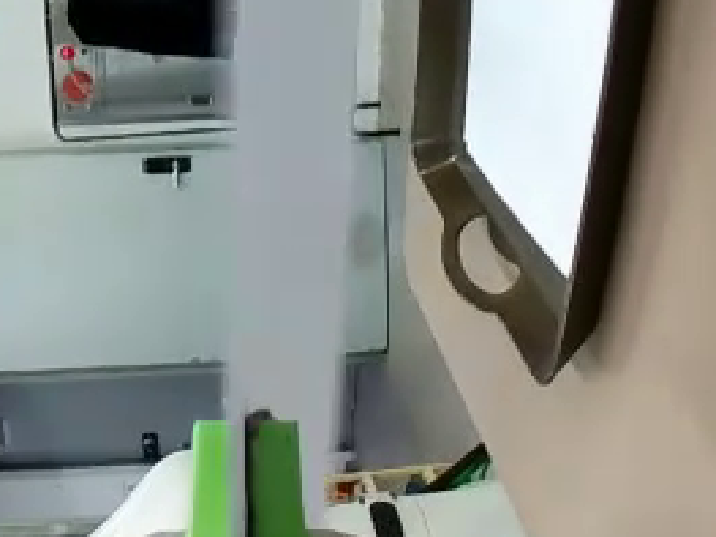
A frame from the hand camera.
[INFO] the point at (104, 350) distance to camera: 16 feet
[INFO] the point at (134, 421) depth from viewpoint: 17 feet
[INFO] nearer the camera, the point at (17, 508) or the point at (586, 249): the point at (586, 249)
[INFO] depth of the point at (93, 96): 15 feet
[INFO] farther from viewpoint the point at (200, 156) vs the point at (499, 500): the point at (200, 156)
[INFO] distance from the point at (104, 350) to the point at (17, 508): 3 feet
